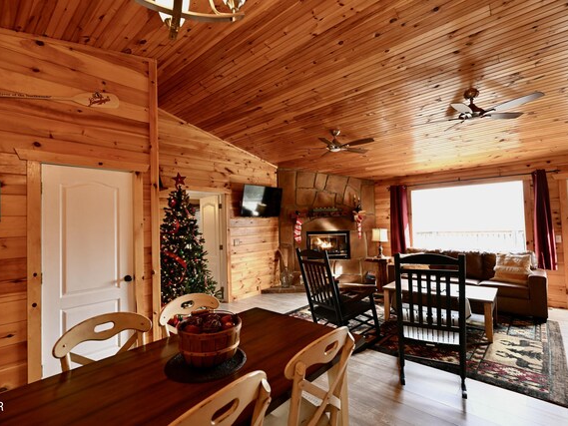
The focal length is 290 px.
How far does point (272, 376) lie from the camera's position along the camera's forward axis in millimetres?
1239

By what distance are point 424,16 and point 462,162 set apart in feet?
12.8

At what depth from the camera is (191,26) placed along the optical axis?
253 centimetres

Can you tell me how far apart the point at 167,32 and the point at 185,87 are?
1062mm

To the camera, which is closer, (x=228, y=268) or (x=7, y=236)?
(x=7, y=236)

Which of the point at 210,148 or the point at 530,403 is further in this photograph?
the point at 210,148

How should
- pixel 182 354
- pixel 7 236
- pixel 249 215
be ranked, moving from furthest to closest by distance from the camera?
1. pixel 249 215
2. pixel 7 236
3. pixel 182 354

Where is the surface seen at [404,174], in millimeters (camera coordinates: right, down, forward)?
(2738, -885, 6568)

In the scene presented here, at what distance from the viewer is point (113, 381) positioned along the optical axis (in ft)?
3.94

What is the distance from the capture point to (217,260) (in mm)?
5394

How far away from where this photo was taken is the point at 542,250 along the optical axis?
4921 mm

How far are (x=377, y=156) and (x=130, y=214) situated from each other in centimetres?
420

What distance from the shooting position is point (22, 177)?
2257mm

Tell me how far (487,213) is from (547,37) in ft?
16.1

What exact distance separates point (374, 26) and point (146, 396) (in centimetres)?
295

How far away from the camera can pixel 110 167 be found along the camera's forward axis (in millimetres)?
2663

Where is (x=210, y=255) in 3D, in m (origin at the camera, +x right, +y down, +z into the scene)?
(-1.43, 0.83, 5.50)

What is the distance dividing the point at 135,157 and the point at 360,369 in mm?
3036

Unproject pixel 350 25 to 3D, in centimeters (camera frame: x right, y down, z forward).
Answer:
(57, -160, 245)

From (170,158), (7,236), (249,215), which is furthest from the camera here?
(249,215)

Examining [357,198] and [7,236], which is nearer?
[7,236]

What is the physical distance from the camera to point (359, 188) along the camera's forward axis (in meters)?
7.00

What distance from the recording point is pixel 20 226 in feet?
7.34
